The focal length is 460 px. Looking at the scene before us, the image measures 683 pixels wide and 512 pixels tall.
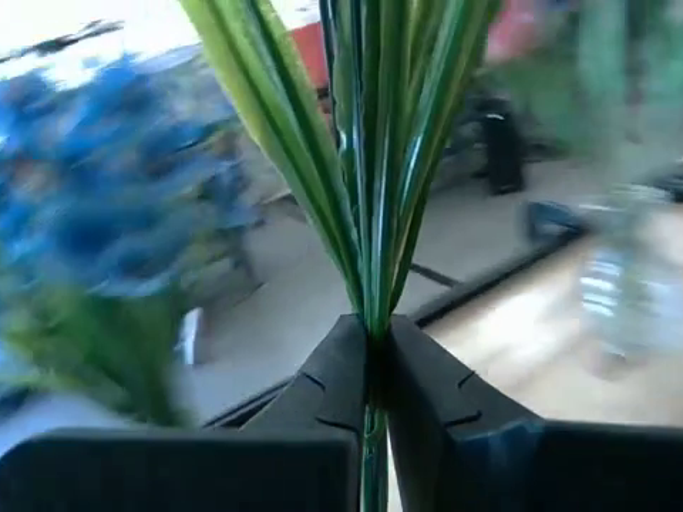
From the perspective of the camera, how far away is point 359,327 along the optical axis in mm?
95

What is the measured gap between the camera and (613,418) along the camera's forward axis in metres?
0.337

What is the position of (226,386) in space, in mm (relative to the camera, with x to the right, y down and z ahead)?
(-555, 629, 2208)

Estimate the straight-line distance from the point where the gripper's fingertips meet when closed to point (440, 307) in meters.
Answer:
0.439

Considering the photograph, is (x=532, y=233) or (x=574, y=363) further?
(x=532, y=233)

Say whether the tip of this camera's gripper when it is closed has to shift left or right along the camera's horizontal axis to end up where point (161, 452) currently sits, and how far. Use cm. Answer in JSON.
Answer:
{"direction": "left", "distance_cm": 2.1}

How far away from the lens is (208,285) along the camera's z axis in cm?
350.9

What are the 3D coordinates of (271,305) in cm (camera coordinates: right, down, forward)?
(-44.9, 31.2, 292.0)

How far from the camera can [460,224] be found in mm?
3210

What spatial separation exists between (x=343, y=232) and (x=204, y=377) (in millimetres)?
2441

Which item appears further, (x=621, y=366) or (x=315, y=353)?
(x=621, y=366)

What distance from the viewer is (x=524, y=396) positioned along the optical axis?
0.383 m

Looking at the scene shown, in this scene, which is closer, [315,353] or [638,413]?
[315,353]

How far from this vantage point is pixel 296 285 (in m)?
3.097

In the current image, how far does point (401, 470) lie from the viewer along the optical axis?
8.0 cm

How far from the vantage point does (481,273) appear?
0.572m

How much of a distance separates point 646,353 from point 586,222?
0.259 m

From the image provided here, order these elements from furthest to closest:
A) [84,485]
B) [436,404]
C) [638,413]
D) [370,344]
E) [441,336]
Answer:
[441,336] → [638,413] → [370,344] → [436,404] → [84,485]

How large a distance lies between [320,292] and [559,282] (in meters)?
2.377

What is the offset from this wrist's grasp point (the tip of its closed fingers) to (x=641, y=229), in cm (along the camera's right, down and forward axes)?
(22.3, -4.0, 24.8)

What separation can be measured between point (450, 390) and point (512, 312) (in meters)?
0.461

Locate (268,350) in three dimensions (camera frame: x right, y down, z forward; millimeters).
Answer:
(-383, 493, 2393)

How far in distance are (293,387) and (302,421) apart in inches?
0.40

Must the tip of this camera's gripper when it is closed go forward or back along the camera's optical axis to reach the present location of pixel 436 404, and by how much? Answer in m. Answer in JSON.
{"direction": "back", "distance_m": 0.044}

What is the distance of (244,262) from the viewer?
3.582m

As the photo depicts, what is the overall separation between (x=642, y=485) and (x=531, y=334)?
17.71 inches

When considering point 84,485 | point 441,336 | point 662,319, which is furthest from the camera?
point 441,336
